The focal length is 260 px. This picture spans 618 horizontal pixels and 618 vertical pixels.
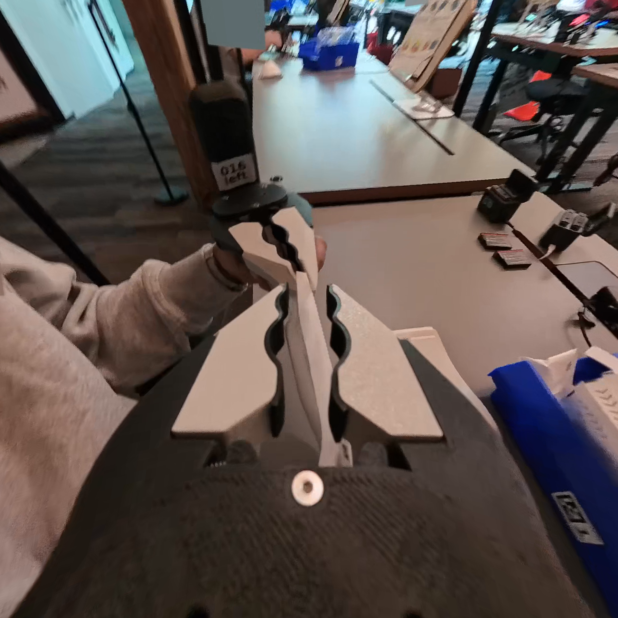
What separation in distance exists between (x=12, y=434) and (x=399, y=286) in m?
0.50

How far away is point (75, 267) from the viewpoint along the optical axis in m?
1.54

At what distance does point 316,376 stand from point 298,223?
0.13 metres

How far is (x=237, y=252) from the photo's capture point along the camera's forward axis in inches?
7.79

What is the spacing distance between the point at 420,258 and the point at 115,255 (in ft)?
5.90

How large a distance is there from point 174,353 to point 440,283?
1.547ft

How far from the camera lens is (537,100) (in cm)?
215.0

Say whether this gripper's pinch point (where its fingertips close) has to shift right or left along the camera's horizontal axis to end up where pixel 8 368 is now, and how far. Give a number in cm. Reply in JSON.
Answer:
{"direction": "left", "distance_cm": 22.0}

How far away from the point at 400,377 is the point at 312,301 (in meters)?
0.09

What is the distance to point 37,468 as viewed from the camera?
17.9cm

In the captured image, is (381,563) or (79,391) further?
(79,391)

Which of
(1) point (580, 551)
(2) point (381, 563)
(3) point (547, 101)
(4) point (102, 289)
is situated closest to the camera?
(2) point (381, 563)

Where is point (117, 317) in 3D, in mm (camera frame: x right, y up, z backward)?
(-242, -11, -328)

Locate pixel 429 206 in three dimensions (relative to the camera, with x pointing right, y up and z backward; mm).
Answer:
(302, 257, -651)

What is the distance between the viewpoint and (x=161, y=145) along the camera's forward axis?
2.69m

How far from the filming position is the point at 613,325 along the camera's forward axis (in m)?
0.44

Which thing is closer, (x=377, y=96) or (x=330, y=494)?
(x=330, y=494)

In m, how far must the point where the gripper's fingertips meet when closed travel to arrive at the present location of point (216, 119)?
0.16

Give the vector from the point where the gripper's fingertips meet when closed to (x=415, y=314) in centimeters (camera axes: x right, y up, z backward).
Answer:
(18.4, -2.4, -29.4)

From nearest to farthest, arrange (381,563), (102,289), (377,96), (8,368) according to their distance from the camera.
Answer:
(381,563)
(8,368)
(102,289)
(377,96)

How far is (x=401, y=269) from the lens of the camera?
515mm

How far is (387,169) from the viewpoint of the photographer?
0.72 m

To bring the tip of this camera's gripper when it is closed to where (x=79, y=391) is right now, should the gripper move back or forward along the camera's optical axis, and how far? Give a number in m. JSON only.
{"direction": "forward", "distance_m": 0.049}

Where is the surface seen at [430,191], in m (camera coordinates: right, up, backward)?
(0.319, 0.310, -0.682)

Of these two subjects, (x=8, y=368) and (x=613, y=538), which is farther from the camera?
(x=613, y=538)

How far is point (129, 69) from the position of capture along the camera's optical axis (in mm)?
4550

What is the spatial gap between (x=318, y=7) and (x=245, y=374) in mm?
2843
